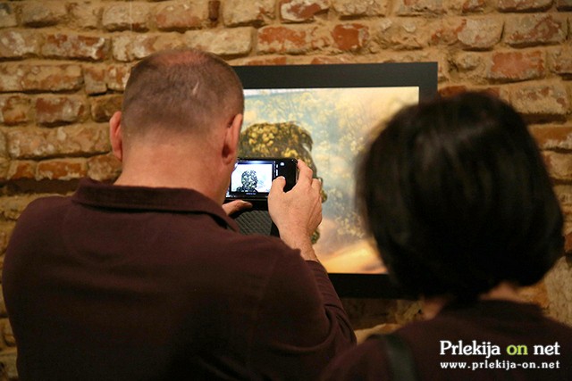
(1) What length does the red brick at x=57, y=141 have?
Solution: Approx. 0.23 m.
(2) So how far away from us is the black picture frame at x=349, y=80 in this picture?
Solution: Approx. 2.13 m.
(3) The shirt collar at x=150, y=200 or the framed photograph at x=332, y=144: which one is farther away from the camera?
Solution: The framed photograph.
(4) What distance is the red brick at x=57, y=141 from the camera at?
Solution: Approx. 2.27 m.
